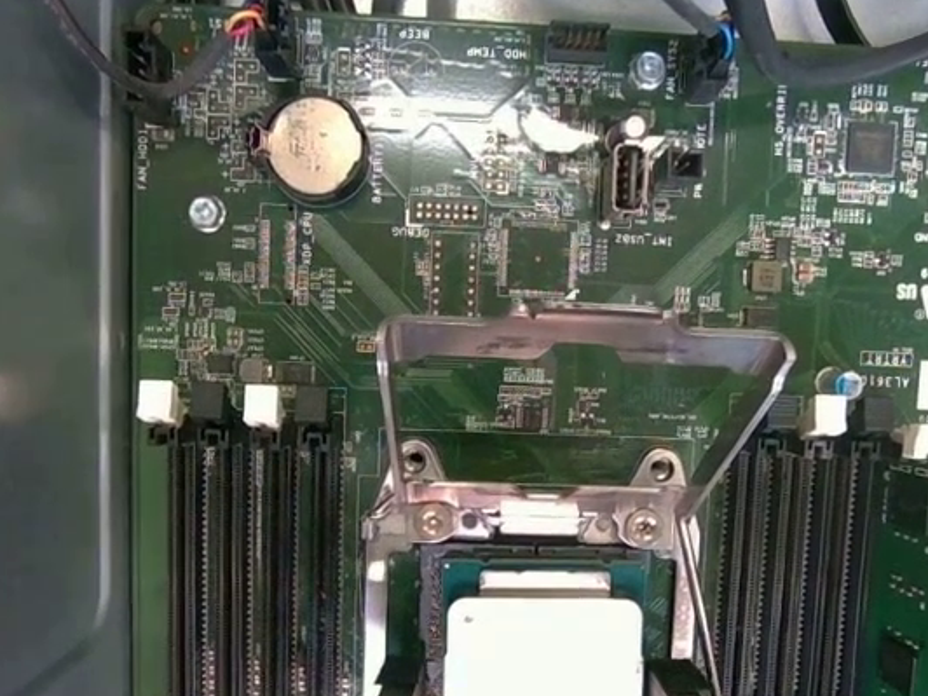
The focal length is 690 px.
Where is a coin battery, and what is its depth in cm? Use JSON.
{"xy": [316, 143], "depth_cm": 14.5}
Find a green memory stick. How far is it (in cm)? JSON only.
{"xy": [923, 599], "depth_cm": 14.1}
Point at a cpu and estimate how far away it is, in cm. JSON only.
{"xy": [543, 686], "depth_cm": 14.9}
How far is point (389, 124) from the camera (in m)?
0.151
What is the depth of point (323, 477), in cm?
15.4
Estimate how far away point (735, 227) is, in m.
0.156
